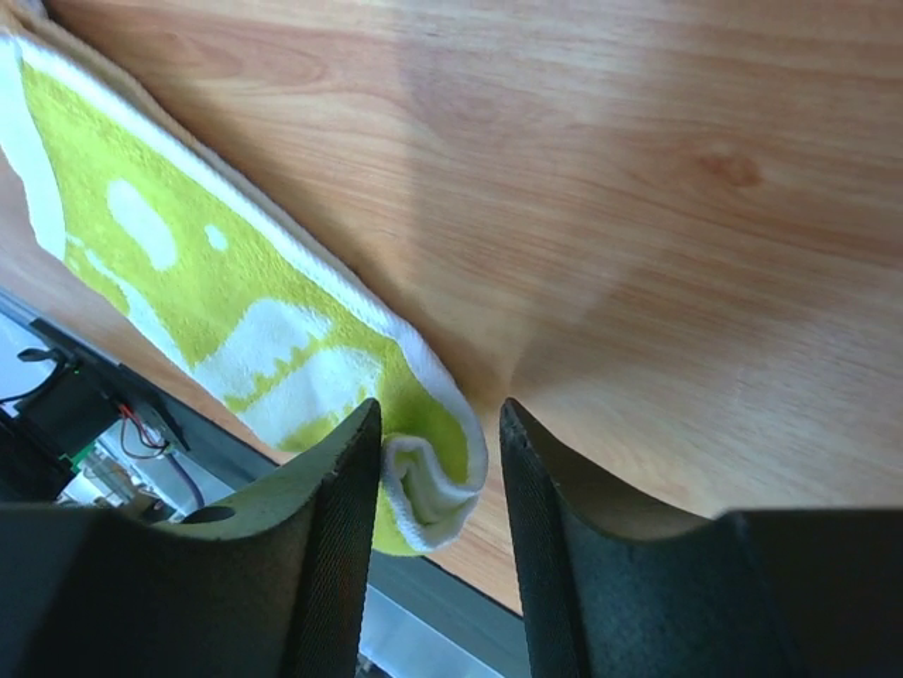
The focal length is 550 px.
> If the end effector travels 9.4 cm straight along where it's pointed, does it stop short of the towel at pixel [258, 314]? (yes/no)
no
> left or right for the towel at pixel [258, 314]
left
